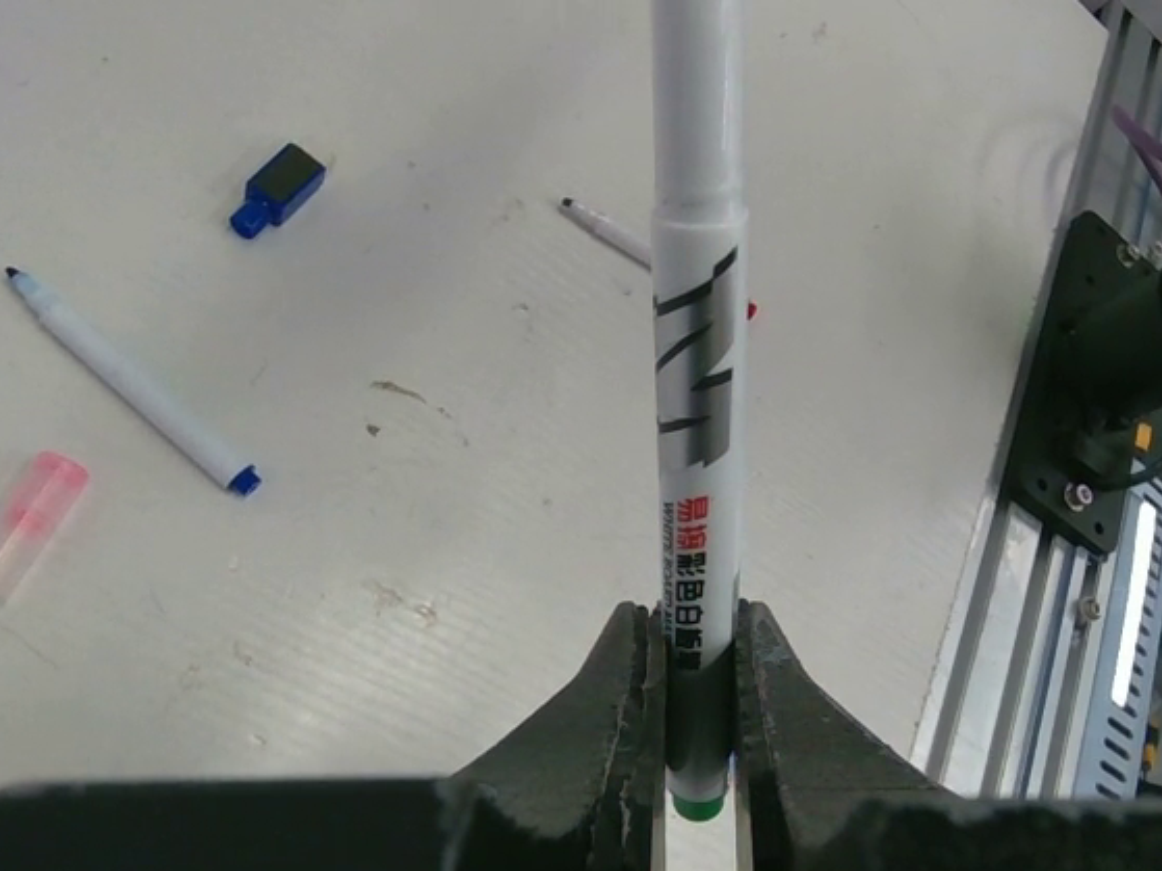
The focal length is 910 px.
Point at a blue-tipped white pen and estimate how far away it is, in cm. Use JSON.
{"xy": [123, 375], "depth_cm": 25.0}
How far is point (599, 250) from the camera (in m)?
0.347
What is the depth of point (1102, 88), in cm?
56.8
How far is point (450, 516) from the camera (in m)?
0.291
